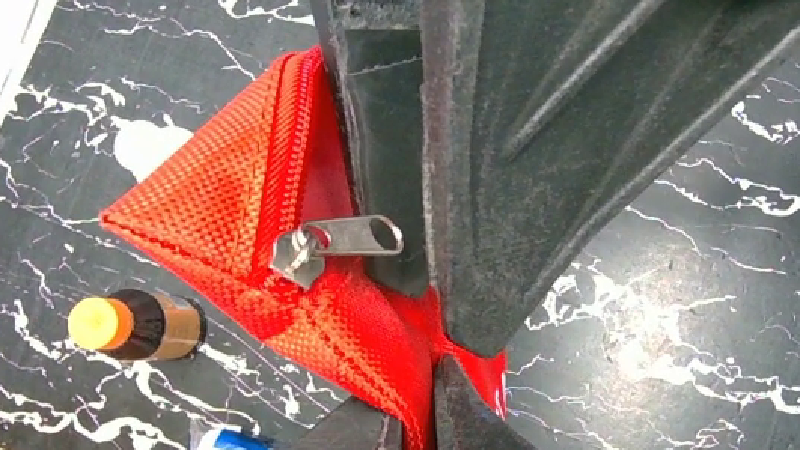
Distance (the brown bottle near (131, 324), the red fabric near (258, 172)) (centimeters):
27.8
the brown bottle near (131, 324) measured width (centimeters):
4.0
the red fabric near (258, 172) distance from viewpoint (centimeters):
9.9
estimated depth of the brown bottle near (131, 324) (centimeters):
33.5
